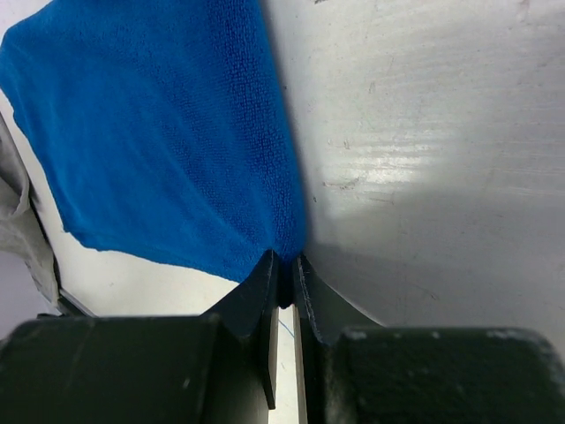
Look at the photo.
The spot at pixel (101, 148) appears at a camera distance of 9.1 in.
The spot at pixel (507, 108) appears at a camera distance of 3.3 in.
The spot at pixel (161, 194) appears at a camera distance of 8.0 in.
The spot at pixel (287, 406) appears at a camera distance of 8.0 in.
